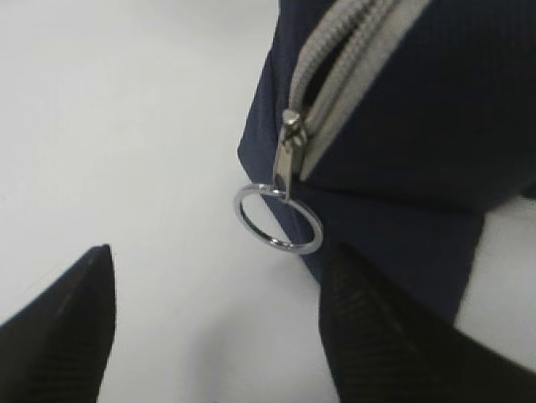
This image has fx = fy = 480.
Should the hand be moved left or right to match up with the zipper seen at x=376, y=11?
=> right
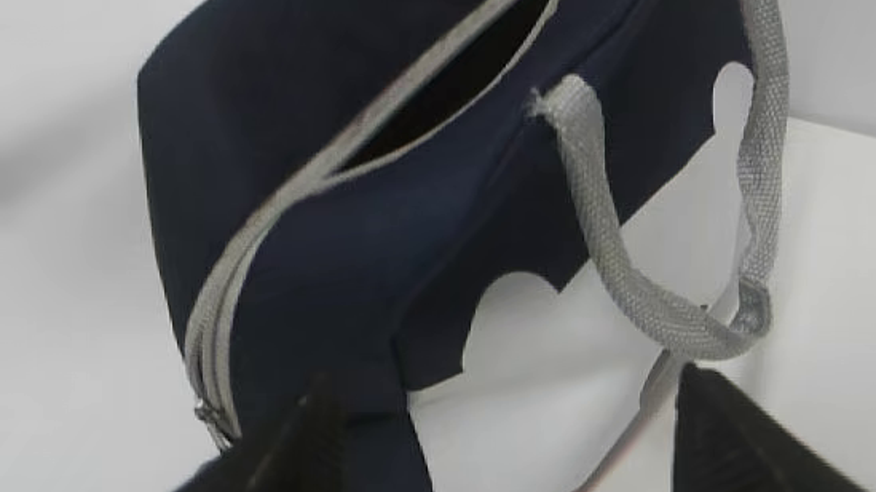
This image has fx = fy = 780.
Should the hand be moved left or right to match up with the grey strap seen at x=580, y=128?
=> right
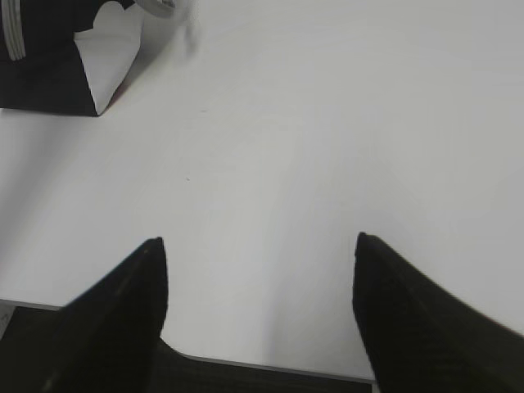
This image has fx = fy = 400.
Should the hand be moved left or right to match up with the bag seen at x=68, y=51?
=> left
